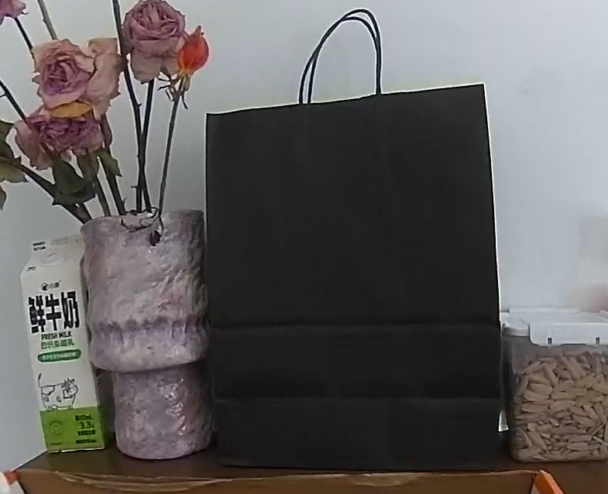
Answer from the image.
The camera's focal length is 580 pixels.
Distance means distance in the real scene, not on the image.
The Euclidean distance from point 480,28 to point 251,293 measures 0.36 meters.
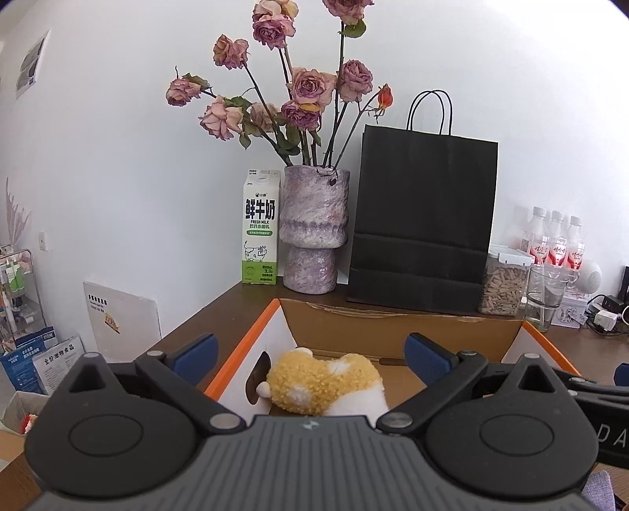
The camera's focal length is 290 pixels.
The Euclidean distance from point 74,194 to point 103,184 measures 0.21 meters.
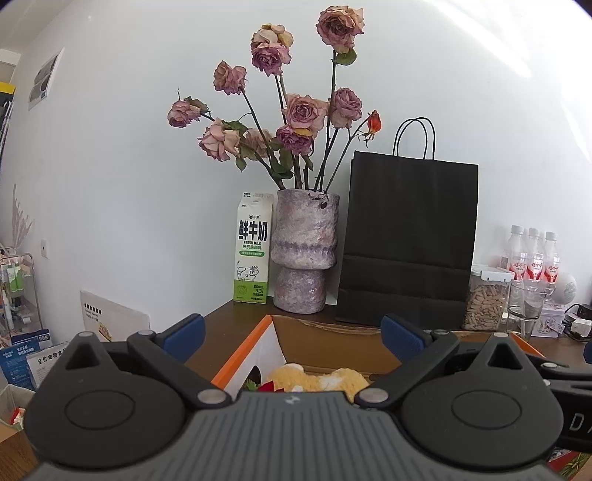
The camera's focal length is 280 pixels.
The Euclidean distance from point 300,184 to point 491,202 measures 0.45 meters.
